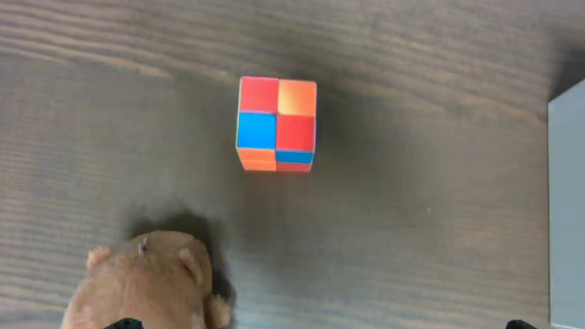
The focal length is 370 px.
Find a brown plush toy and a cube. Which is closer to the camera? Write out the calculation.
Brown plush toy: pixel (147, 283), depth ≈ 19.0 cm
Cube: pixel (277, 101), depth ≈ 23.9 cm
Compare the depths: 19.0 < 23.9
Closer: brown plush toy
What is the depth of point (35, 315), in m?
0.250
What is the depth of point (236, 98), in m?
0.291
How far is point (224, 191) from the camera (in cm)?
27.7
